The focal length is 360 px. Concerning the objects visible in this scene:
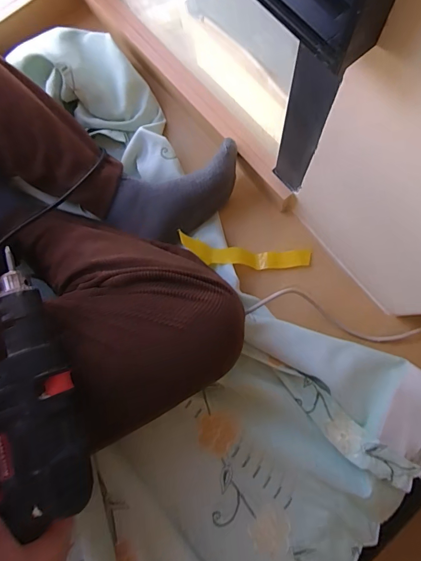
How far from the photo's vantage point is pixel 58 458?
1.221 ft

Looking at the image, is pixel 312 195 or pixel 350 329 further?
pixel 350 329

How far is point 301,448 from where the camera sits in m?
0.530

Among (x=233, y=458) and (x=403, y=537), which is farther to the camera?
(x=403, y=537)

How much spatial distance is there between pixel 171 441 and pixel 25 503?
22.1 cm

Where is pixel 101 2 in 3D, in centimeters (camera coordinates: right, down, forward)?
(-18.5, -47.7, 59.5)

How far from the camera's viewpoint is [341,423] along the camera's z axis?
534mm

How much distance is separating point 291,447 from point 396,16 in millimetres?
528

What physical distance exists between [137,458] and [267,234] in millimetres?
389

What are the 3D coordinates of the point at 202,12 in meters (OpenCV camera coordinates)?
(-0.034, -1.301, 1.638)

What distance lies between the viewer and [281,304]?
55.2 centimetres

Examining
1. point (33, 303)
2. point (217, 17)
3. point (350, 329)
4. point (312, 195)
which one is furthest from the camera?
point (217, 17)

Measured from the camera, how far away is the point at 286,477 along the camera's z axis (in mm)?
538

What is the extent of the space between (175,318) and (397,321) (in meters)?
0.354

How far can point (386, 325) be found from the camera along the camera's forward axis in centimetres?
53.6

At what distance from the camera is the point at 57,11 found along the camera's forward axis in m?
0.647

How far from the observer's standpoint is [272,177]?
534mm

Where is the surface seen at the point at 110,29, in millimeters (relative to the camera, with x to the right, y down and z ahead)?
(-169, -433, 599)

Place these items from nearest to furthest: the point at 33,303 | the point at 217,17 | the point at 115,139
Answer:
the point at 33,303 → the point at 115,139 → the point at 217,17

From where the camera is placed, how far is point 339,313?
54.4cm

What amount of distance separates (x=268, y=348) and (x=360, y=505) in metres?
0.249

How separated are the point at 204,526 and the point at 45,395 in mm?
338
